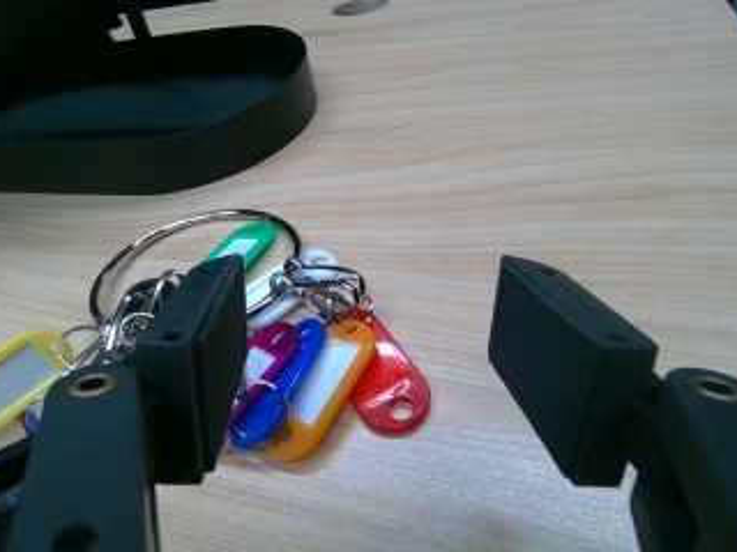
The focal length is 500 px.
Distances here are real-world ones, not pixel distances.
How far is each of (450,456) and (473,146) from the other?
0.158 m

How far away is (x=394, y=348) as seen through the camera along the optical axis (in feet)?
0.509

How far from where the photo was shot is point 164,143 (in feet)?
0.770

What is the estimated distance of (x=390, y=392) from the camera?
14.6 cm

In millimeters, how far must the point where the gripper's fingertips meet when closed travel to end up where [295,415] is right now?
48

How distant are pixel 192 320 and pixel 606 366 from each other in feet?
0.200

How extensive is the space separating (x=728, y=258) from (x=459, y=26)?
260 mm

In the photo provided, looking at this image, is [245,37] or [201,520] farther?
[245,37]

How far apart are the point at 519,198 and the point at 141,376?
0.175m

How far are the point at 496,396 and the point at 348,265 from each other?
0.249 feet

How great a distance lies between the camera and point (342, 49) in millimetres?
364

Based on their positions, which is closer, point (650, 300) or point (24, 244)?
point (650, 300)

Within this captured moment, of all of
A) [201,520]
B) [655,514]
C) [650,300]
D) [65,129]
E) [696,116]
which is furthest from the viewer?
[65,129]

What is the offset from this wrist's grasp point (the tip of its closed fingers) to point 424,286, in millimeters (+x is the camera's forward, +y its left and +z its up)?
(69, -20, 3)

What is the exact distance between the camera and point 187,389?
0.070m

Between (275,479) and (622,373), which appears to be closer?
(622,373)

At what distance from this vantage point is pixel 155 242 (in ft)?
0.733

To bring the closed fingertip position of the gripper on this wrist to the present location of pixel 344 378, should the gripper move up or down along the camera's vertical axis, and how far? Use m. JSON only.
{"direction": "down", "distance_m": 0.023}

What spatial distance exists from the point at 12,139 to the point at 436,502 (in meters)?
0.380

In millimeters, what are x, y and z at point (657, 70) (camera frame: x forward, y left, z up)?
(272, -150, 107)

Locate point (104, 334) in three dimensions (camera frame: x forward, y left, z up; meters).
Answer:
(0.166, 0.091, -0.020)

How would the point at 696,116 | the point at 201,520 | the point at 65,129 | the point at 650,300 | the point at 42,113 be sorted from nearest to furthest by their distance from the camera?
the point at 201,520 < the point at 650,300 < the point at 696,116 < the point at 65,129 < the point at 42,113

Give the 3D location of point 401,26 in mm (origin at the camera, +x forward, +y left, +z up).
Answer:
(380, -25, 189)

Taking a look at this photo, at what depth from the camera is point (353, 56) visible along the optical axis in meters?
0.350

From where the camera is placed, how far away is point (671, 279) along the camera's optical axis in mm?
170

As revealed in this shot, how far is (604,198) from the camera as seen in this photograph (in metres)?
0.203

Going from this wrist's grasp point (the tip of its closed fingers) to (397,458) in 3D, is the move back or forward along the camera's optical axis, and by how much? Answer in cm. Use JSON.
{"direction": "forward", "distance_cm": 2.4}
